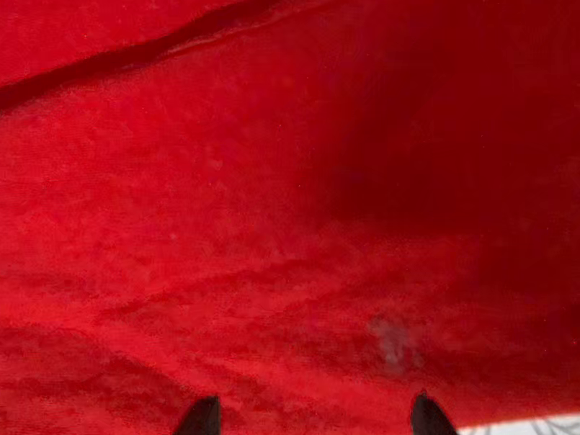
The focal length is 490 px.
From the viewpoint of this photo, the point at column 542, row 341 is 12.4 cm away.
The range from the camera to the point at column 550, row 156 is 10.9 cm.
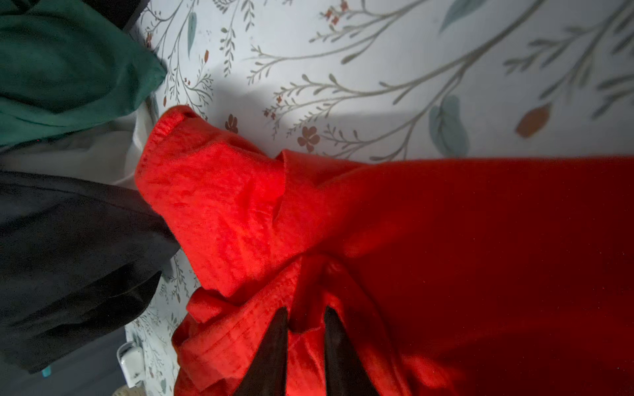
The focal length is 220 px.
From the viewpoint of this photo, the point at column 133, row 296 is 24.4 cm away.
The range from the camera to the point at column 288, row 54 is 13.2 cm.
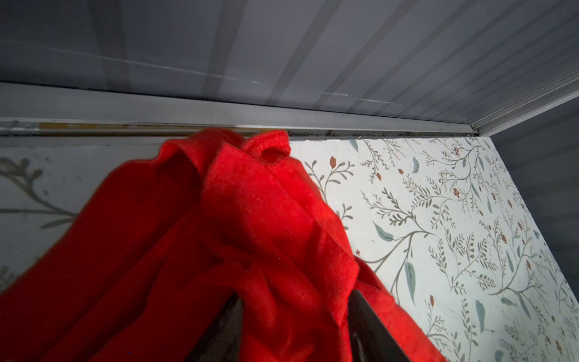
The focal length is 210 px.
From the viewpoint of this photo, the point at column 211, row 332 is 7.1 cm away.
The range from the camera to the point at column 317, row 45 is 15.9 cm.
